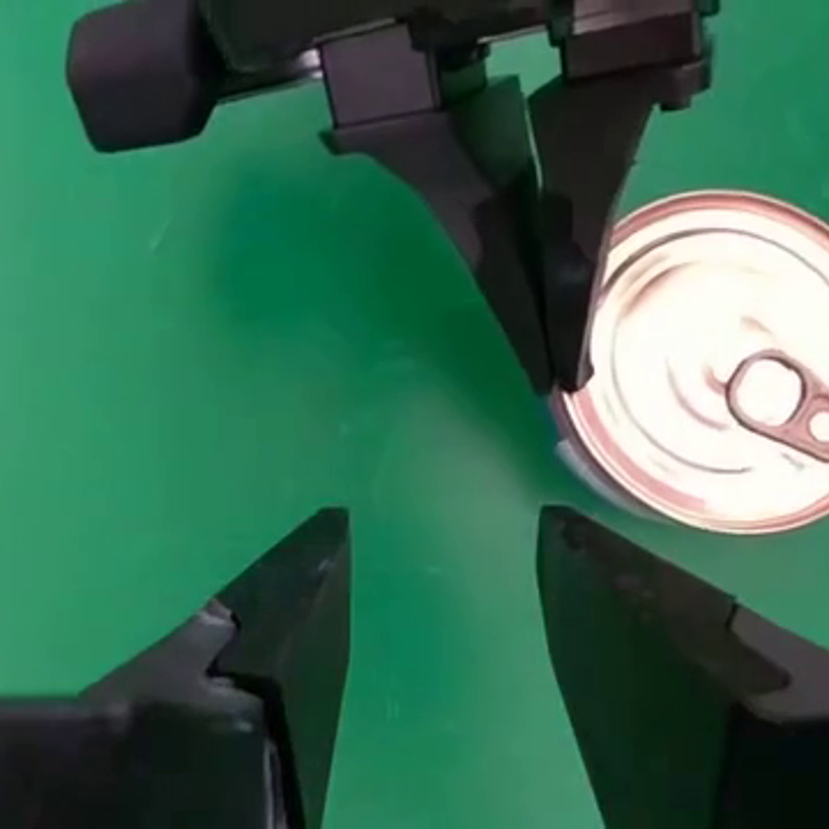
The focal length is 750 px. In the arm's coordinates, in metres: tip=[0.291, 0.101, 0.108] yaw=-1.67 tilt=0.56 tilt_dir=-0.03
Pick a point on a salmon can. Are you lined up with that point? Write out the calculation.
Salmon can: at (733, 417)
Spot straight below the gripper: (428, 552)
Error right in the image ≈ 0.072 m
Error up in the image ≈ 0.031 m
Image right, in the arm's axes = (cos(yaw), sin(yaw)) = (cos(-1.67), sin(-1.67)) = (-0.099, -0.995)
Image up, in the arm's axes = (-sin(yaw), cos(yaw)) = (0.995, -0.099)
Move = error right × image right + error up × image up = 0.072 × (-0.099, -0.995) + 0.031 × (0.995, -0.099) = (0.024, -0.075) m
Goal = tip + move = (0.291, 0.101) + (0.024, -0.075) = (0.315, 0.026) m
Length of the move = √(0.024² + (-0.075)²) = 0.079 m
Lined up (within 0.02 m)? 0.079 ≥ 0.02, so no
